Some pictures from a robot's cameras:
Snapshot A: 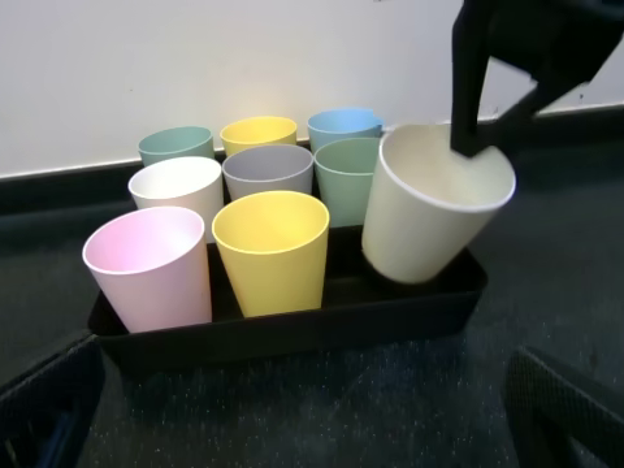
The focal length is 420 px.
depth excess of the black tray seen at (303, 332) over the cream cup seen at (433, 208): 4.4 cm
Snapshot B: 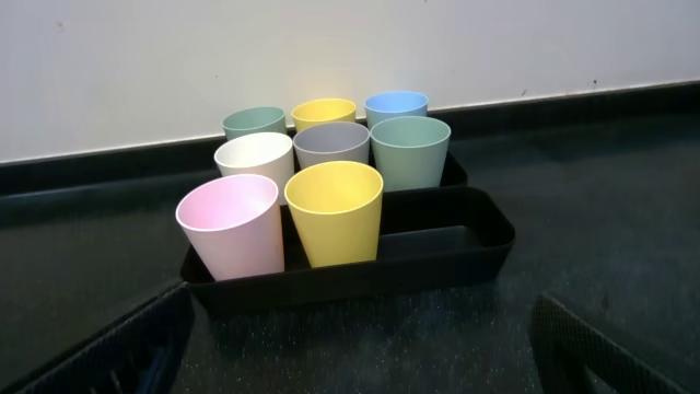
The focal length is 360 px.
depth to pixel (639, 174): 39.9 cm
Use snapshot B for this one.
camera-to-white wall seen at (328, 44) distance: 44.2 cm
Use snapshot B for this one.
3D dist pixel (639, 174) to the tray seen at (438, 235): 26.0 cm
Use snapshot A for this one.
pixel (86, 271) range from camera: 37.7 cm
